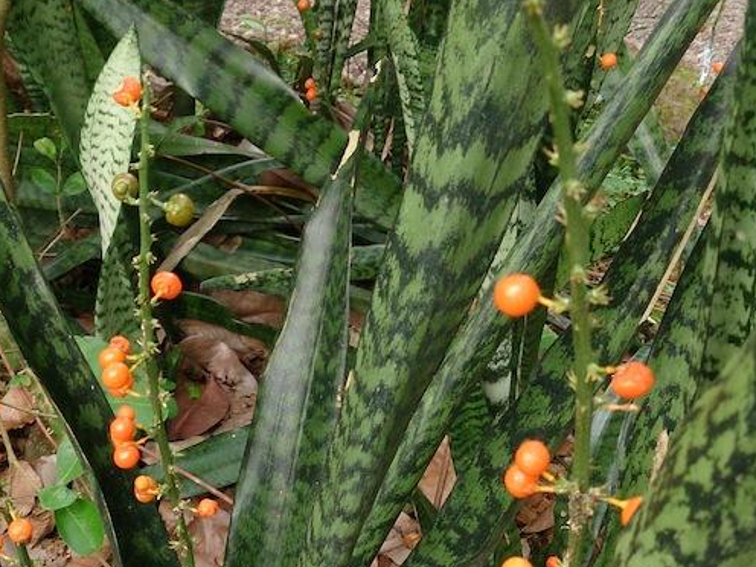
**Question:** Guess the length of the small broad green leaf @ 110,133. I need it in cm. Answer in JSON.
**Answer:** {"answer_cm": 13.2}

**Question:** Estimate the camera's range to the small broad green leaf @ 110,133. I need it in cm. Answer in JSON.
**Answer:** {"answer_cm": 78.1}

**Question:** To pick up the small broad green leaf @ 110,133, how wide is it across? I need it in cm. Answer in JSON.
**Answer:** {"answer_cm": 3.1}

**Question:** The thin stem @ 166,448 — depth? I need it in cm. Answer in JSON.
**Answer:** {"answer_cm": 73.3}

